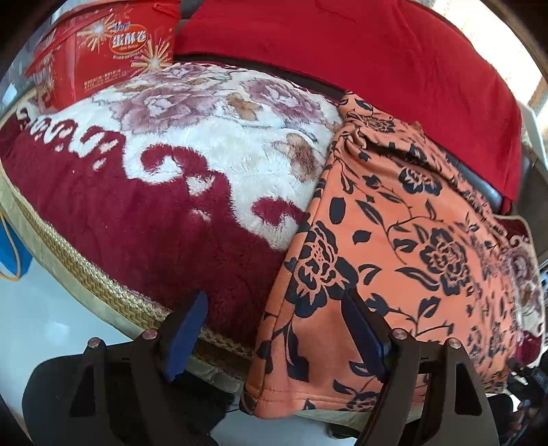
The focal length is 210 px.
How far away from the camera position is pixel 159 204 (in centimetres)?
12.8

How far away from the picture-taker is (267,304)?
0.114 meters

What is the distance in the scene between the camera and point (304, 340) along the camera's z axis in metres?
0.113

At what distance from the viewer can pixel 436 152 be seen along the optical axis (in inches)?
10.75

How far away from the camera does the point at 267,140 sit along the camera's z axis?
0.195 metres

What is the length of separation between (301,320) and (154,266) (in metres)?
0.096

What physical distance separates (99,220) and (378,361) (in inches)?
7.06

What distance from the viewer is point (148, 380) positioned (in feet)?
0.148

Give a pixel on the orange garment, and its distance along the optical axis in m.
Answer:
[403,240], 0.167 m

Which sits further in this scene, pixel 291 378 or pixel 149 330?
pixel 291 378

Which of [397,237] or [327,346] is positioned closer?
[327,346]

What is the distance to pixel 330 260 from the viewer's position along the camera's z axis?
0.469 ft

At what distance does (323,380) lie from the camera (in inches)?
4.16

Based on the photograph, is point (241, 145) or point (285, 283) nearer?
point (285, 283)

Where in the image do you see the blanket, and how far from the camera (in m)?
(144, 192), 0.127 m

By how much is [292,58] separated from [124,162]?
0.454 metres

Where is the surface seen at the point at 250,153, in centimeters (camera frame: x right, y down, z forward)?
(-2.1, -7.3, 17.7)

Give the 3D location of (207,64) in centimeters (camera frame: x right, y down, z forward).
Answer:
(-14.5, -37.9, 33.3)

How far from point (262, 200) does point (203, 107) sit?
0.442 feet
